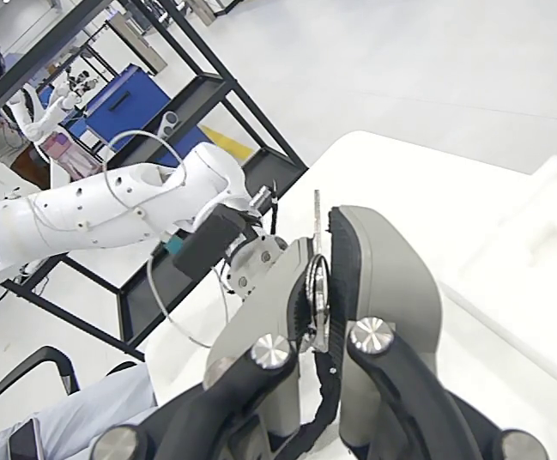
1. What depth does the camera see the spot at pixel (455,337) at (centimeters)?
42 cm
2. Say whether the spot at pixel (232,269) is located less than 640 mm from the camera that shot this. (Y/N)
Y
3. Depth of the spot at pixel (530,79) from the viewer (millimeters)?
1505 mm
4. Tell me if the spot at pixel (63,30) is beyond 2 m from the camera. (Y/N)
N
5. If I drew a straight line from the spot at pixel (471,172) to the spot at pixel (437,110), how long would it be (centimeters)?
139 cm
